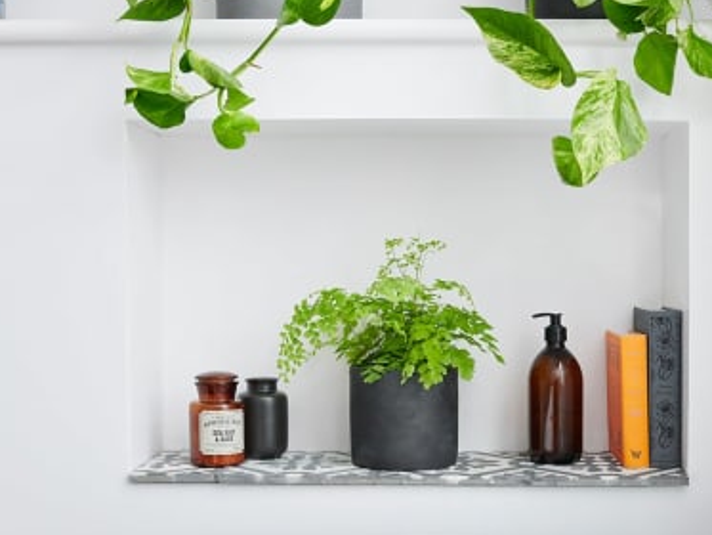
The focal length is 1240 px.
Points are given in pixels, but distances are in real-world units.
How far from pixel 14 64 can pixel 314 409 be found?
68cm

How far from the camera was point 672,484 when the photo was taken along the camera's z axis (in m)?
1.70

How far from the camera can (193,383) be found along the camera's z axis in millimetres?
1977

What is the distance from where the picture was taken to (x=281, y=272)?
6.47 feet

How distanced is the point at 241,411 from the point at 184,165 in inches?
16.9

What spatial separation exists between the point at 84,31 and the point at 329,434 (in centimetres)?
71

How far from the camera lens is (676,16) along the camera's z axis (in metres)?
1.54

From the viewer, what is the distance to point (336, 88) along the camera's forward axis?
173cm

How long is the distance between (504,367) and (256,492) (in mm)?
451

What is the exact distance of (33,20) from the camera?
1.85 m

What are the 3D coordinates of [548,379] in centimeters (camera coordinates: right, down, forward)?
(28, 16, 179)

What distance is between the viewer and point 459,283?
1929 mm

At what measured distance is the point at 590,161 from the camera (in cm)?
151

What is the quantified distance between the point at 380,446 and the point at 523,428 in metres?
0.30

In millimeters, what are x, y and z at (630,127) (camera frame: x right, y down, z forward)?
(339, -173, 1528)

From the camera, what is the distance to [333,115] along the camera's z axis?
5.66 ft

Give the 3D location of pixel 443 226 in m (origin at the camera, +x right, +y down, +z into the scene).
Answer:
(0.14, -0.06, 1.96)

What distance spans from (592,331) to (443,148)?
371mm
